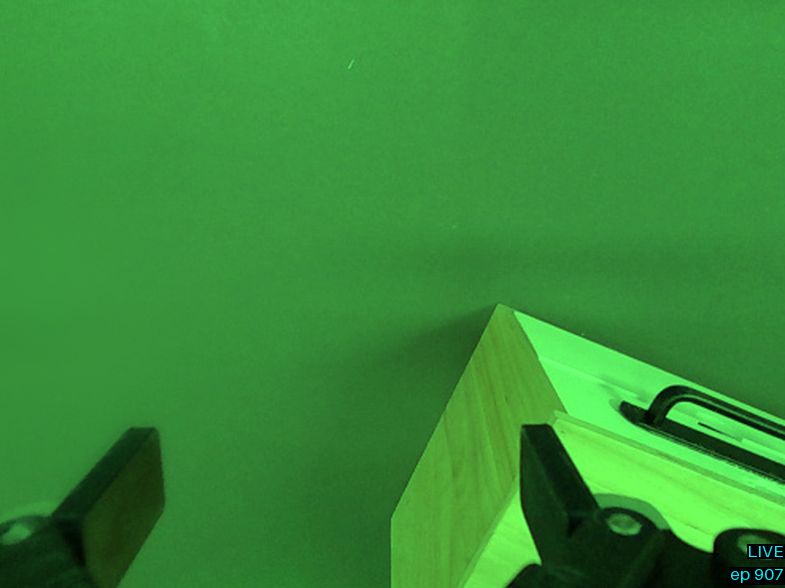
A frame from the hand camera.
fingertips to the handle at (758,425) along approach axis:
25.3 cm
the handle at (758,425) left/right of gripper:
Right
